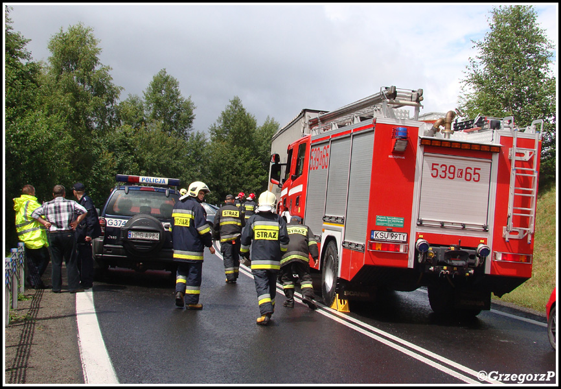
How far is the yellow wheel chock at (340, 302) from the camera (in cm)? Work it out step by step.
Edges: (332, 303), (349, 311)
True size ~ 32.6 cm
Apparent size = sqrt((349 - 332)**2 + (311 - 303)**2) = 19 px
Focal length ~ 530 px
Distance = focal length * true size / apparent size = 530 * 32.6 / 19 = 909.4 cm
